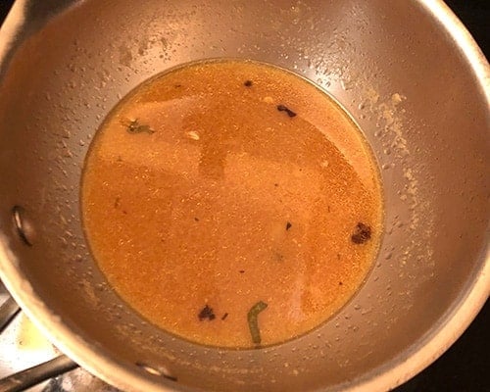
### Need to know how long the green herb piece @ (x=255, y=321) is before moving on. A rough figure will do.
Approximately 2 cm

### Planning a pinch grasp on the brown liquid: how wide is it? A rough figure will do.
Approximately 13 cm

